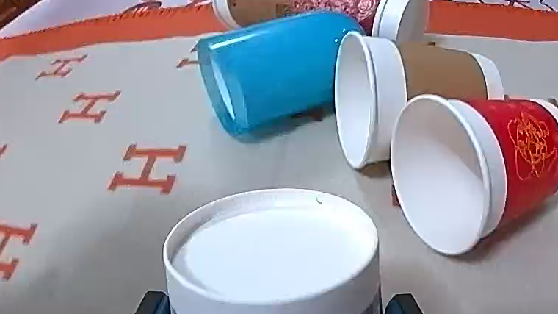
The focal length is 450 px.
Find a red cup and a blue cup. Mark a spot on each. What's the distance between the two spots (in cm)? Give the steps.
Red cup: at (502, 171), depth ≈ 16.8 cm
Blue cup: at (269, 72), depth ≈ 26.3 cm
Difference across the image ≈ 11.6 cm
Depth difference = 26.3 - 16.8 = 9.5 cm
Total distance = sqrt(difference across the image^2 + depth difference^2) = sqrt(11.6^2 + 9.5^2) = 15.0 cm
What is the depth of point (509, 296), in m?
0.187
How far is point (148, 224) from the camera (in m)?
0.250
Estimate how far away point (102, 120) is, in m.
0.337
